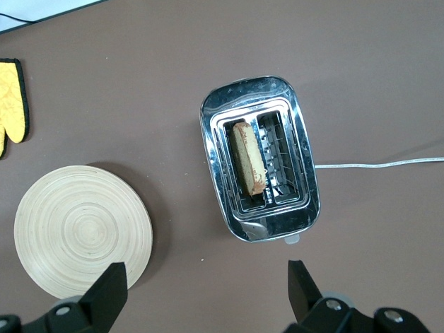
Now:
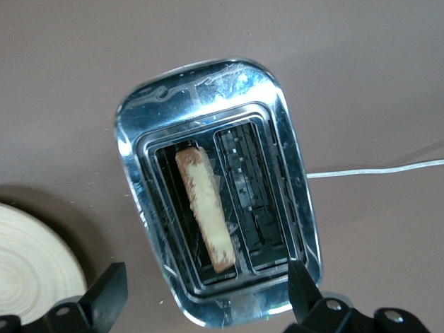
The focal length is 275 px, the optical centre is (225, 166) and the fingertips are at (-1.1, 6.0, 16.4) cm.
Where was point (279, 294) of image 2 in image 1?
[291, 220]
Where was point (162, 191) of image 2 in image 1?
[224, 148]
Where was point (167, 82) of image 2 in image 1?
[232, 86]
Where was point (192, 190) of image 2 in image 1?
[245, 138]
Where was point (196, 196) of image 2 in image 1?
[247, 142]
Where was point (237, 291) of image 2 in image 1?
[265, 215]
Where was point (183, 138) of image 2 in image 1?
[239, 117]
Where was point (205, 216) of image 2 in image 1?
[251, 152]
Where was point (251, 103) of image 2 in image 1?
[278, 99]
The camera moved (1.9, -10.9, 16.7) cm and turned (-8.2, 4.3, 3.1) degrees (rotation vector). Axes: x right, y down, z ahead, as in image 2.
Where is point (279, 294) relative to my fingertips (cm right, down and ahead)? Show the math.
Match in image 1: (291, 220)
Lens distortion: small
With the camera's turn undone = (291, 220) rotated by (8.2, -4.3, -3.1) degrees = (270, 177)
Parallax in y = 177 − 294 = -117 px
Pixels from centre = 177 − 166 = 11 px
Depth = (focal length × move down − pixels from centre × move ahead) / parallax = (275 × (-10.9) − 11 × 16.7) / (-117) = (-2997.5 − 183.7) / (-117) = -3181.2 / (-117) = 27.2 cm
Right of the camera ≈ 5.4 cm
Down from the camera ≈ 12.8 cm
Offset = (right, down, depth) − fingertips = (5.4, 12.8, 27.2) − (-1.1, 6.0, 16.4) = (6.5, 6.8, 10.8) cm
Would the fingertips close on that exact spot? no
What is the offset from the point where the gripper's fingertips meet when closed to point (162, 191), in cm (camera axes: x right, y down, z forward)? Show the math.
Match in image 1: (224, 148)
Lens distortion: small
With the camera's turn undone = (224, 148) rotated by (8.2, -4.3, -3.1) degrees = (201, 108)
Parallax in y = 108 − 191 = -83 px
Pixels from centre = 108 − 166 = -58 px
Depth = (focal length × move down − pixels from centre × move ahead) / parallax = (275 × (-10.9) − (-58) × 16.7) / (-83) = (-2997.5 − (-968.6)) / (-83) = -2028.9 / (-83) = 24.4 cm
Right of the camera = (x − centre x) × depth / focal length = (162 − 225) × 24.4 / 275 = -5.6 cm
Down from the camera = (y − centre y) × depth / focal length = (191 − 166) × 24.4 / 275 = 2.2 cm
Offset = (right, down, depth) − fingertips = (-5.6, 2.2, 24.4) − (-1.1, 6.0, 16.4) = (-4.5, -3.8, 8.0) cm
Would the fingertips close on that exact spot? no
